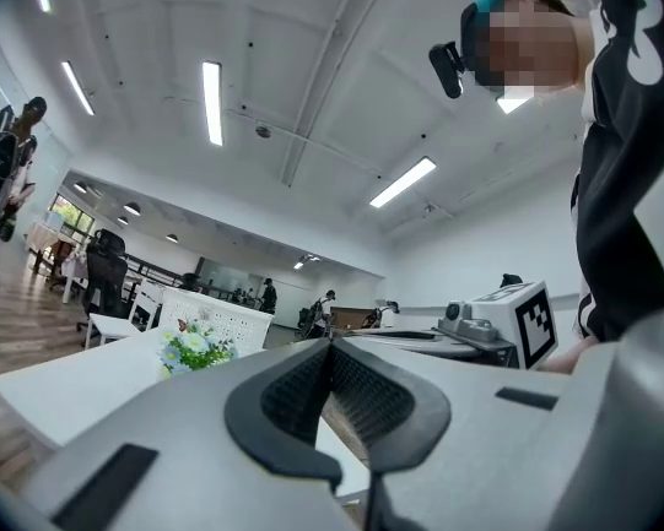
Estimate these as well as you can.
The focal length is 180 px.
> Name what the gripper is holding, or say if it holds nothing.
nothing
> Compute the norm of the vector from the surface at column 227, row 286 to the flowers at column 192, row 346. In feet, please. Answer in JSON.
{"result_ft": 17.1}
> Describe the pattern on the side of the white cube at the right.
black and white square marker
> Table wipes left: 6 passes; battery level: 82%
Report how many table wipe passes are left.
There are 6 passes left.
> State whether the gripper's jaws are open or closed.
closed at the tips
